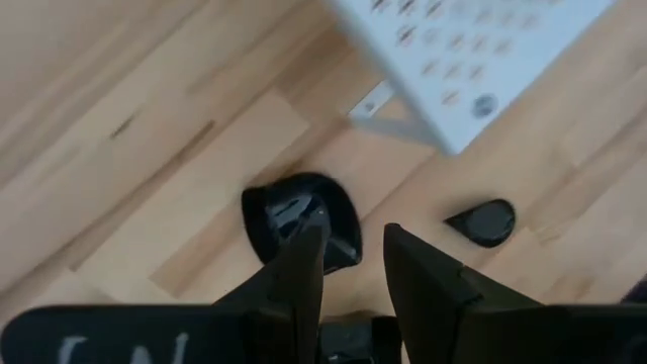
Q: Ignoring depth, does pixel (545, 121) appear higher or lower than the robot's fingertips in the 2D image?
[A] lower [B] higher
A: [B] higher
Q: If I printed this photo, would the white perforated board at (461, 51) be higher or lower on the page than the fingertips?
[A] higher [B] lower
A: [A] higher
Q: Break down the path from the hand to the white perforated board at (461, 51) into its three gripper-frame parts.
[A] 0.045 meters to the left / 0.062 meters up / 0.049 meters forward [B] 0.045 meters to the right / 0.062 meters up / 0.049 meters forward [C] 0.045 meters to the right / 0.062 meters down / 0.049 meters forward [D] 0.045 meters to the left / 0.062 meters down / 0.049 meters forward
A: [B] 0.045 meters to the right / 0.062 meters up / 0.049 meters forward
